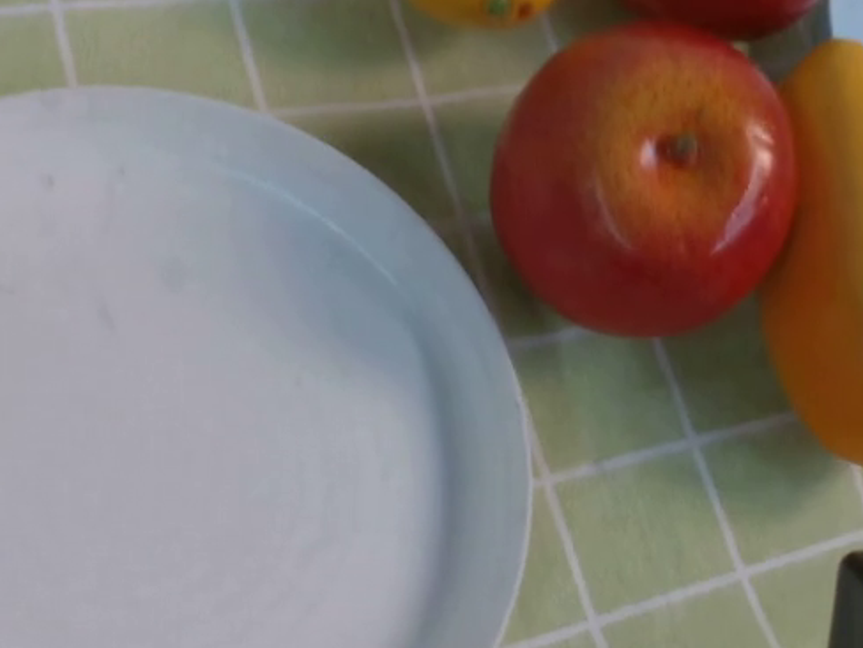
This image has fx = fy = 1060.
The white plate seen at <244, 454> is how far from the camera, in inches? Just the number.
10.7
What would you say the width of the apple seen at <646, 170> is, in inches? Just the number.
3.0
